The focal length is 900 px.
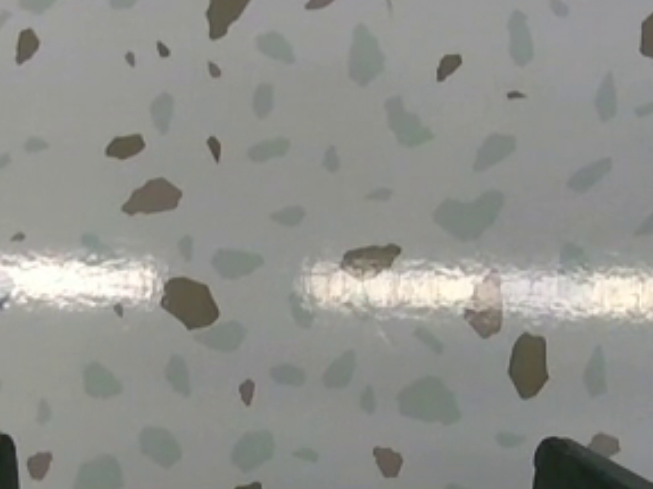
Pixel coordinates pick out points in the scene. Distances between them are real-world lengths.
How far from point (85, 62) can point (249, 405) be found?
0.432 ft

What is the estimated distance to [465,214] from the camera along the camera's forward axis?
292mm

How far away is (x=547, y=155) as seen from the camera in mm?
291

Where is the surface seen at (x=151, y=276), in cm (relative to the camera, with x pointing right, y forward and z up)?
(-6.0, 30.3, -1.1)

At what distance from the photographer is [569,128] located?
0.956 feet

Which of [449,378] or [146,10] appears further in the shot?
[146,10]

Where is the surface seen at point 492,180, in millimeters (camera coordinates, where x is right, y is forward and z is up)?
(52, 293, 20)

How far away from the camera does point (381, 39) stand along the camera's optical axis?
0.30 metres

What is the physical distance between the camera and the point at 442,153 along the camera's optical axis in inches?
11.64

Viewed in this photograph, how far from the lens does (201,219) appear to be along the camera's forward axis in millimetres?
303

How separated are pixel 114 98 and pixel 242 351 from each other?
0.10 m

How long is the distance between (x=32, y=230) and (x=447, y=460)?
6.36 inches

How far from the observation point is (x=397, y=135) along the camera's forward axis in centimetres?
29.8

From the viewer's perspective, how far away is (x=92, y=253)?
1.006 ft

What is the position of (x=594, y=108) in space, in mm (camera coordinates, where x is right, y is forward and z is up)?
(84, 291, 42)

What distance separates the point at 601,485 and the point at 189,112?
0.22 m

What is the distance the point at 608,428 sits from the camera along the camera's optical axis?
10.97 inches

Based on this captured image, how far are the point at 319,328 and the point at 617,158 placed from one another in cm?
10.8

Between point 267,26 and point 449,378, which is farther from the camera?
point 267,26

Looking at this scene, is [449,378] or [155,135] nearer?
[449,378]

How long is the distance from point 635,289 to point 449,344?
0.06 metres
